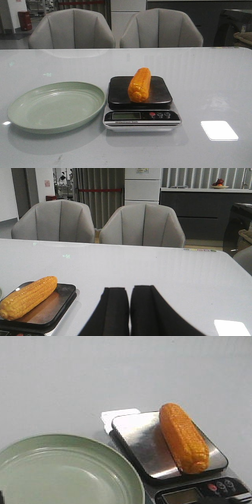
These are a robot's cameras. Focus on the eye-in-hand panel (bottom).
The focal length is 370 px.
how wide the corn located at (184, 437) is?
About 0.047 metres.
